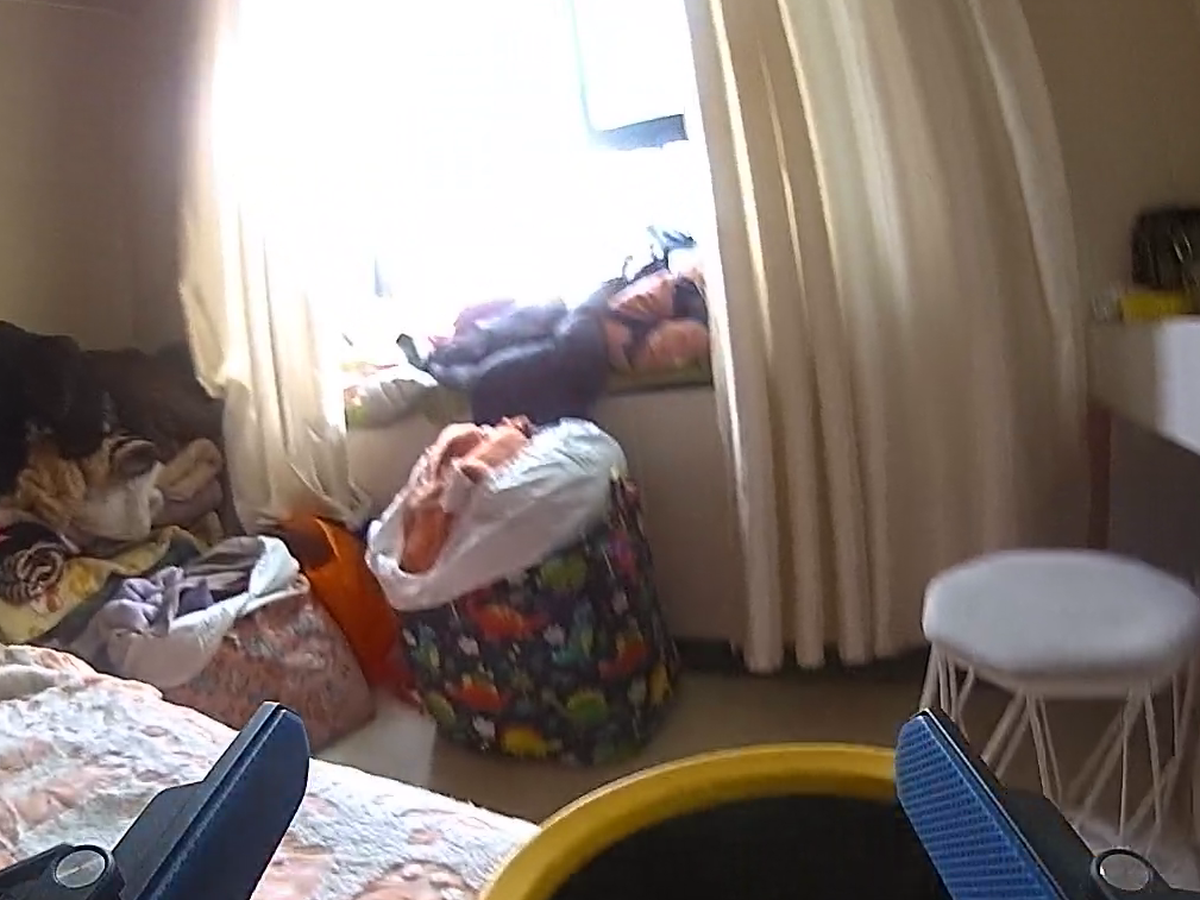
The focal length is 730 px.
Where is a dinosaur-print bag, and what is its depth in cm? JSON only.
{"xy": [558, 658], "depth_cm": 124.5}
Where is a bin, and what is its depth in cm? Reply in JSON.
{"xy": [716, 883], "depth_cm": 37.5}
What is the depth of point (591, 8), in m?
2.034
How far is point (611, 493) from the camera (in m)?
1.300
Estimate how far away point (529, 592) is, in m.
1.215
